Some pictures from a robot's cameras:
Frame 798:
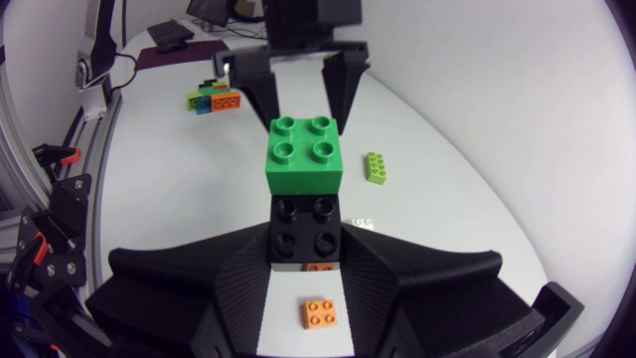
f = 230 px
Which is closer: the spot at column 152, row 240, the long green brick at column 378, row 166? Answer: the spot at column 152, row 240
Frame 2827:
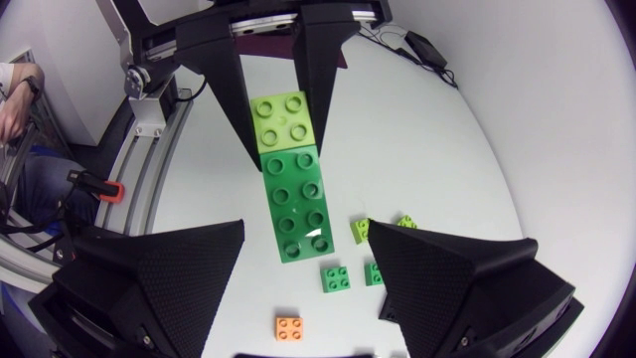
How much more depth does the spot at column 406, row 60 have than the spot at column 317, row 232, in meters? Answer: 0.622 metres
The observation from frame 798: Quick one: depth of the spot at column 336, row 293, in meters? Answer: 0.240 metres
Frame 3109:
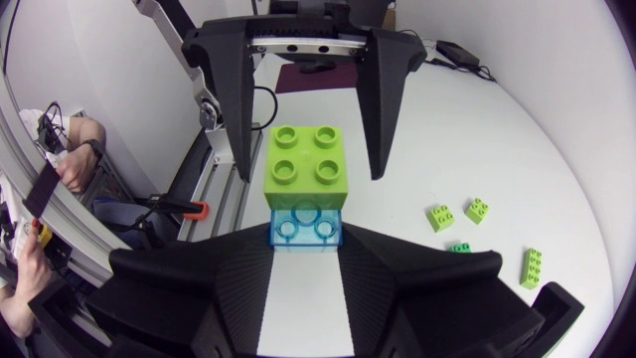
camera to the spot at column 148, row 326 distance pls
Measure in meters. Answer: 0.024 metres
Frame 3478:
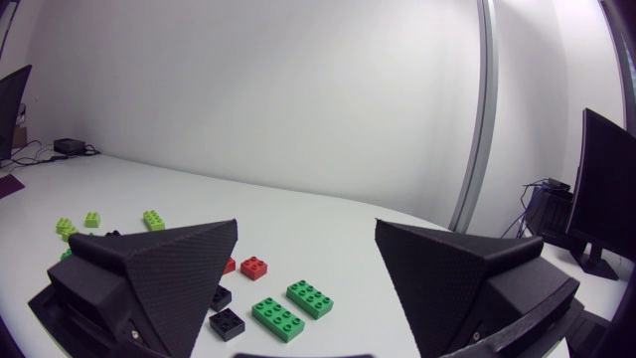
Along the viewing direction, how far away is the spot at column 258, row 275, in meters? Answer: 0.320 metres
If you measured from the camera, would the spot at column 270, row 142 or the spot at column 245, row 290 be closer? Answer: the spot at column 245, row 290
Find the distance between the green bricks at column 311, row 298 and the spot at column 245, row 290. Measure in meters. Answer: 0.097 metres
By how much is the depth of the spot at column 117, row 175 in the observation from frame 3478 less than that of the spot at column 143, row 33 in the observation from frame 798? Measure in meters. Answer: 0.210 metres
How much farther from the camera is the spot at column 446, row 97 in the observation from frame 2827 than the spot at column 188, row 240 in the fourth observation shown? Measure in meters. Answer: 0.601 metres
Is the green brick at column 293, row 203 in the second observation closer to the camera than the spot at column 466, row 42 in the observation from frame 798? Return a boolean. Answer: true
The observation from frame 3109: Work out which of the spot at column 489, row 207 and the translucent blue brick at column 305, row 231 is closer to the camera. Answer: the translucent blue brick at column 305, row 231
